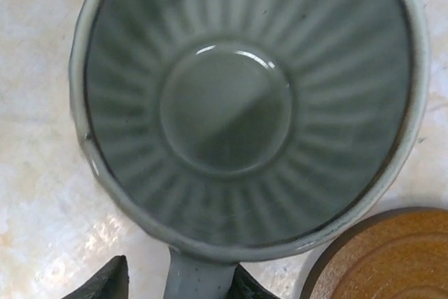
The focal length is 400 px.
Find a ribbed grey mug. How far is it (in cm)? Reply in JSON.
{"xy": [250, 85], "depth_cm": 16.1}
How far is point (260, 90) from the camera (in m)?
0.161
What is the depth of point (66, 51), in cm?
17.3
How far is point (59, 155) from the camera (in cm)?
17.9
